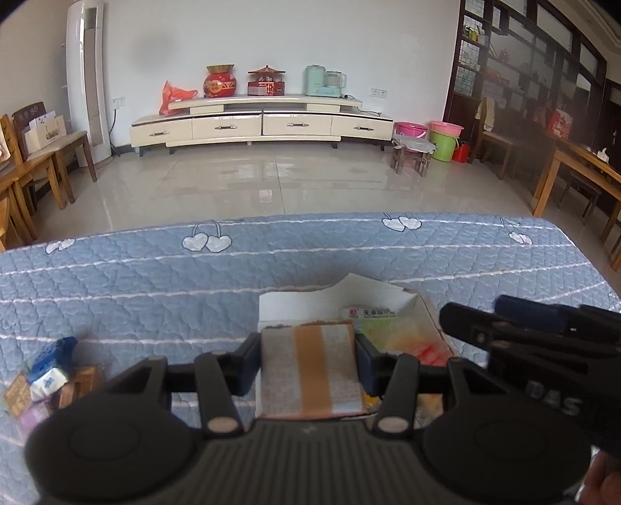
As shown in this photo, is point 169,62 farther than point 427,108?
No

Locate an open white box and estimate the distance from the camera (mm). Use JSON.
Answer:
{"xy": [294, 303], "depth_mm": 268}

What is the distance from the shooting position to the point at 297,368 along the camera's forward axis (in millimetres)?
123

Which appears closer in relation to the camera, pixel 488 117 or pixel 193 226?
pixel 193 226

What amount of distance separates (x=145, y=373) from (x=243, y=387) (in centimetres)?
3.6

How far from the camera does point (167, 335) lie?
9.83 inches

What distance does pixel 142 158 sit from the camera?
2025 mm

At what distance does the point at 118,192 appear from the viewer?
5.134ft

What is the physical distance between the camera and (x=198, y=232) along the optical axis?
1.226ft

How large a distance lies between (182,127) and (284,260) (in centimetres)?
219.1

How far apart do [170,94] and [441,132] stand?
234.8 cm

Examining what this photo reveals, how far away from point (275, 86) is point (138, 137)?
1.194 m

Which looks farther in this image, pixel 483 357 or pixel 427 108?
pixel 427 108

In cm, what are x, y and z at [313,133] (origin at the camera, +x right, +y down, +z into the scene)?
(3.1, -112.5, 215.8)

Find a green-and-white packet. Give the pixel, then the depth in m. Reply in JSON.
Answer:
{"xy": [372, 312], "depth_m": 0.261}

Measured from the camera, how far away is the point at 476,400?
63mm

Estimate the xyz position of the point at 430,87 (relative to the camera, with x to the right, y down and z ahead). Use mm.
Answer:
(1112, -1708, 2108)

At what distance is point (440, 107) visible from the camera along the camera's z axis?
2242mm

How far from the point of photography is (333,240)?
38.2 centimetres

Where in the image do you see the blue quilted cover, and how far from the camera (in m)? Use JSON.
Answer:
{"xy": [155, 280], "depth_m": 0.304}
